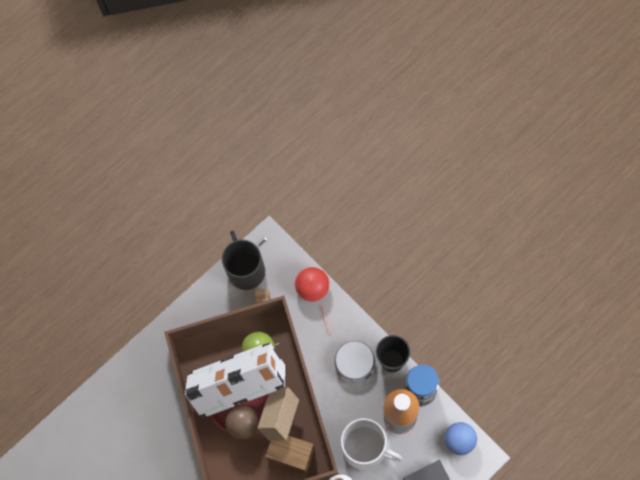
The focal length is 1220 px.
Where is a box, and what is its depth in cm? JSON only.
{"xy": [278, 414], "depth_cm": 240.4}
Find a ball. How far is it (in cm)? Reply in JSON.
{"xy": [242, 422], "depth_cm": 242.7}
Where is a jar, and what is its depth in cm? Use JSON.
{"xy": [422, 384], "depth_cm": 240.3}
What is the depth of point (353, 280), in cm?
340.8
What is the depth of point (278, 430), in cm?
239.5
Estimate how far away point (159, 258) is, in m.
3.451
